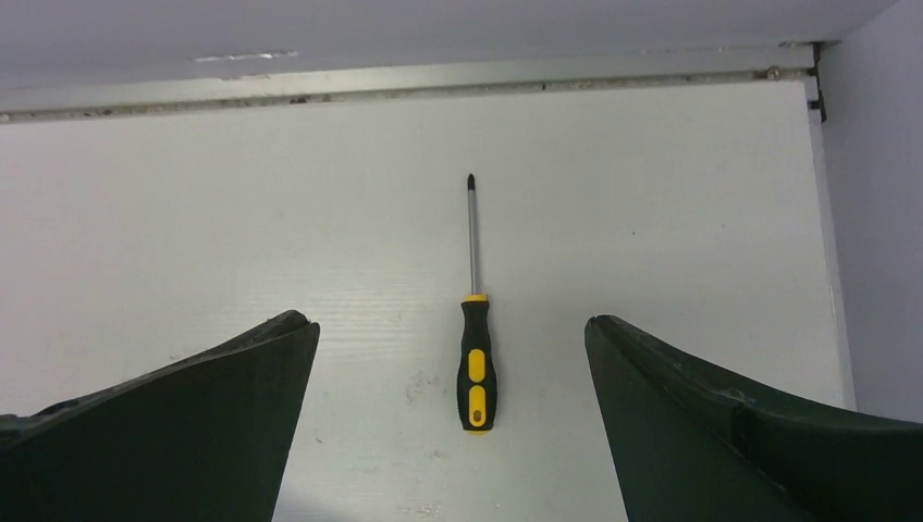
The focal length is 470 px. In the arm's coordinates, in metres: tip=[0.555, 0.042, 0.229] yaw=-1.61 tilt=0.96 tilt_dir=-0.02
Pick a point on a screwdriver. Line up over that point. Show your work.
Screwdriver: pixel (476, 369)
Spot straight below the gripper: (461, 309)
Offset right in the image ~ 0.011 m
Offset up in the image ~ -0.044 m
Image right, in the arm's axes = (cos(yaw), sin(yaw)) = (cos(-1.61), sin(-1.61)) = (-0.039, -0.999)
Image up, in the arm's axes = (-sin(yaw), cos(yaw)) = (0.999, -0.039)
Move = offset right * image right + offset up * image up = 0.011 * (-0.039, -0.999) + (-0.044) * (0.999, -0.039) = (-0.044, -0.009) m
New position = tip + move = (0.555, 0.042) + (-0.044, -0.009) = (0.511, 0.033) m
Distance to move = sqrt((-0.044)**2 + (-0.009)**2) = 0.045 m
Lined up to begin with (within 0.02 m)? 0.045 >= 0.02, so no
